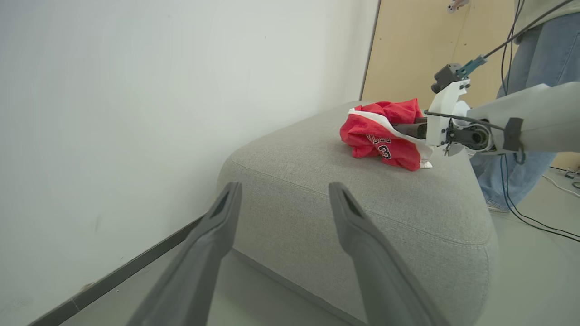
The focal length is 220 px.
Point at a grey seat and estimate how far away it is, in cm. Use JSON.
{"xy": [423, 204], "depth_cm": 36.4}
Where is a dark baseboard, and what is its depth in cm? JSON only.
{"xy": [65, 314], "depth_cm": 46.9}
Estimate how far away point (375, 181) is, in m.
0.407
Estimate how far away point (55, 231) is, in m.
0.424
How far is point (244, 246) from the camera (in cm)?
52.9
